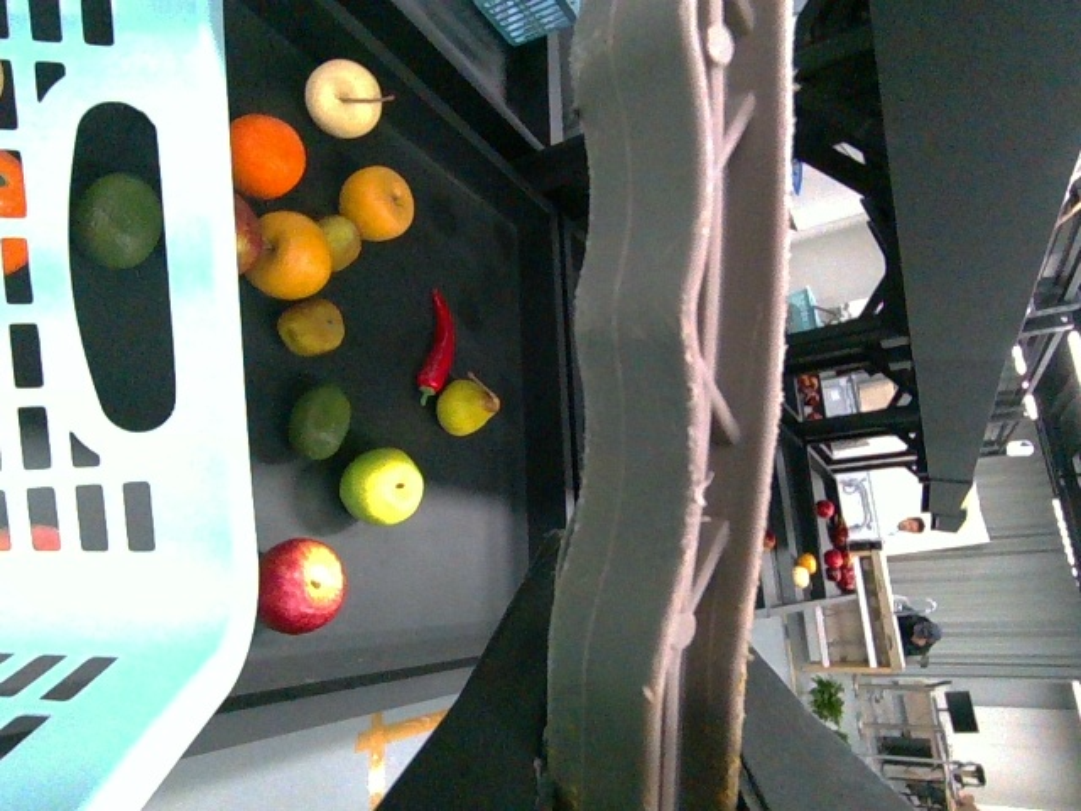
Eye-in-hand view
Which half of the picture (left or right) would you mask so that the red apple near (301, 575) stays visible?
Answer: right
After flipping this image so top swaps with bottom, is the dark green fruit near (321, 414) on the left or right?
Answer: left
